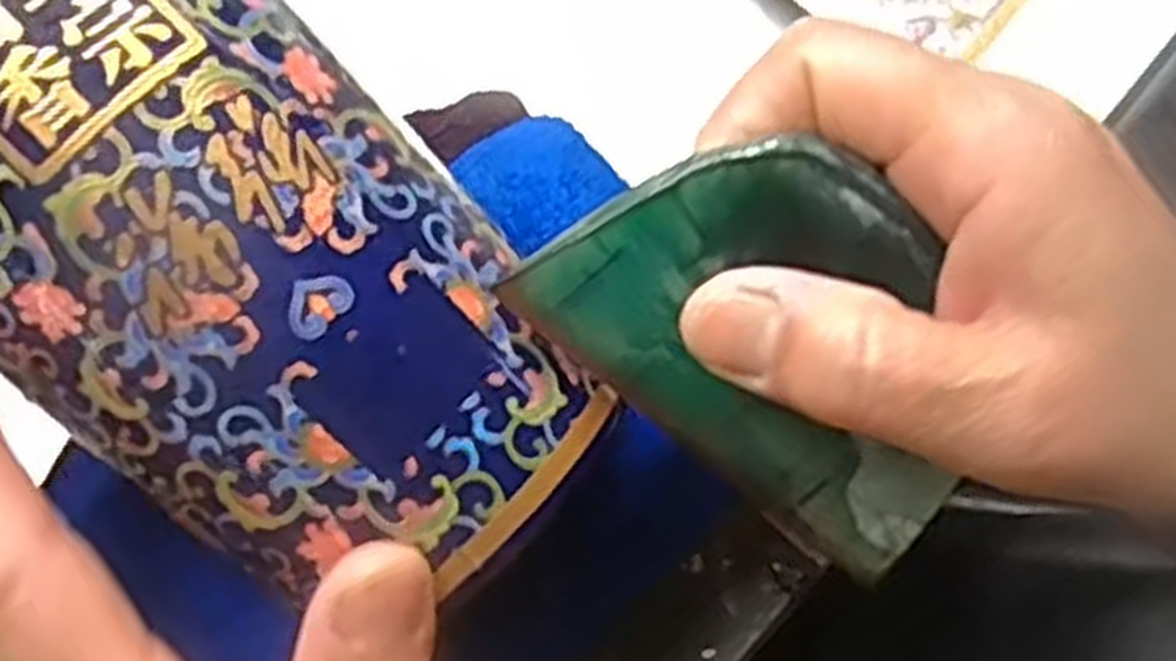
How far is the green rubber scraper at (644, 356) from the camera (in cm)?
21.9
